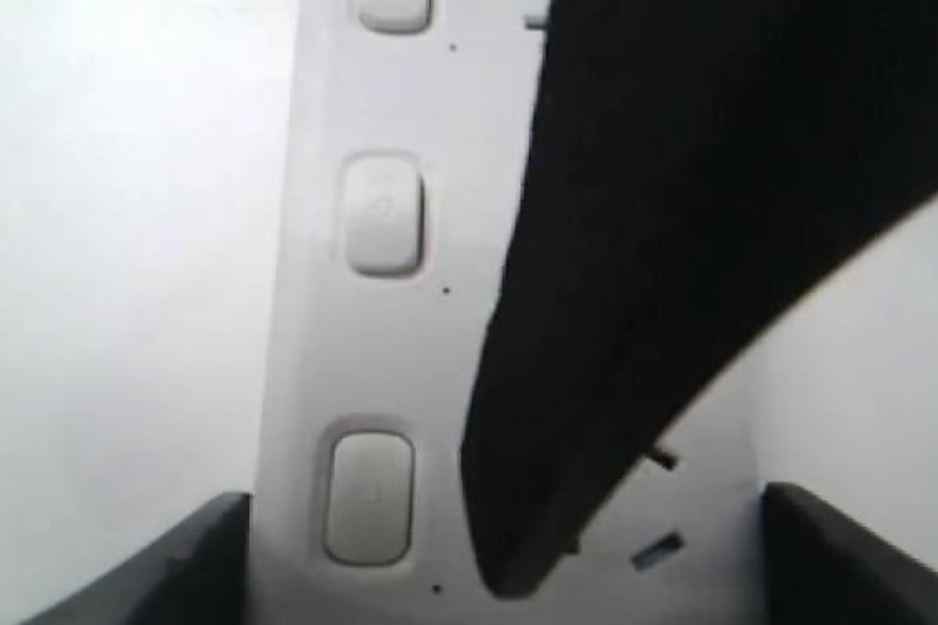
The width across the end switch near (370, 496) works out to one centimetre.
